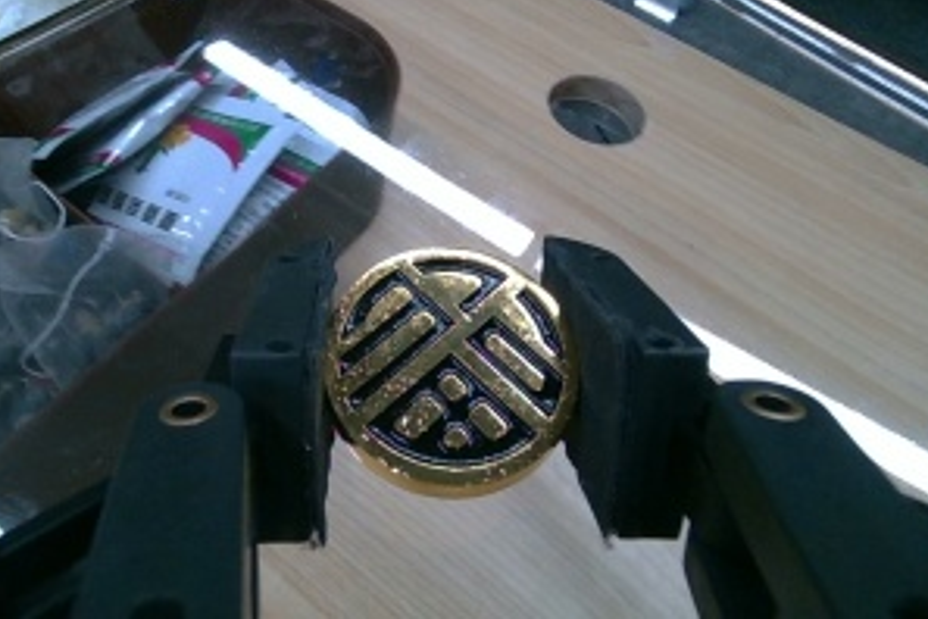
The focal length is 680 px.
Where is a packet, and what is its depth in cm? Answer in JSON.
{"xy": [173, 198], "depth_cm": 23.4}
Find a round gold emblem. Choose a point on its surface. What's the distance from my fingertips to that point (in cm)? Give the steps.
Where the fingertips would meet: at (433, 283), depth ≈ 11.2 cm
Round gold emblem: at (451, 382), depth ≈ 8.4 cm
Forward = object depth - fingertip depth = 8.4 - 11.2 = -2.8 cm
Right of the fingertips ≈ 0.0 cm
Down from the fingertips ≈ 1.1 cm
Total distance = √(forward² + right² + down²) = √((-2.8)² + 0.0² + 1.1²) = 3.0 cm
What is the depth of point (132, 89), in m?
0.258
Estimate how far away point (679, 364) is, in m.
0.070
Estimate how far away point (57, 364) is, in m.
0.189
